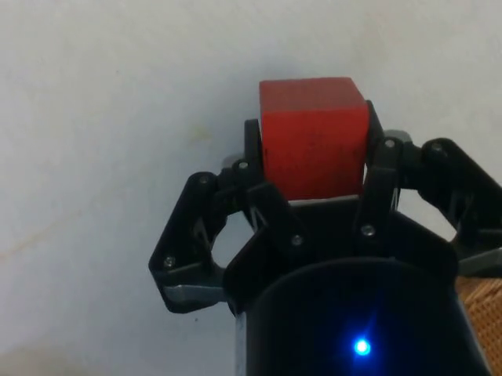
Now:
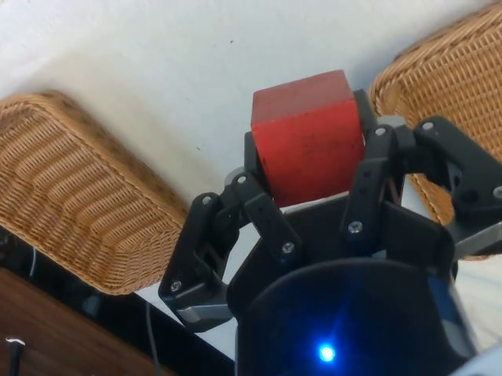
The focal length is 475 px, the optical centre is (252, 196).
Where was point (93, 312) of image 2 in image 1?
out of view
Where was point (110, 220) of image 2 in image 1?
out of view
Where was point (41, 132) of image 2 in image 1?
out of view
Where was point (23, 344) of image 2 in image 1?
out of view
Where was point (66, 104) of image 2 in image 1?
out of view
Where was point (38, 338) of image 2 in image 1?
out of view
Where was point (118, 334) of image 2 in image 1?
out of view
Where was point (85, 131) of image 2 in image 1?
out of view
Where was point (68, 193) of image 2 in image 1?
out of view
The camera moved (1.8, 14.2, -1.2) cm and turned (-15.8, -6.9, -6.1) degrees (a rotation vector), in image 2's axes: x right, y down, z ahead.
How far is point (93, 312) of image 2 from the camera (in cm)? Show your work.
Same point in image 1: out of view, so can't triangulate
Depth by eye ~ 96.8 cm
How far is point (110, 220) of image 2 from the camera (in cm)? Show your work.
Same point in image 1: out of view, so can't triangulate
Depth by eye ~ 65.8 cm
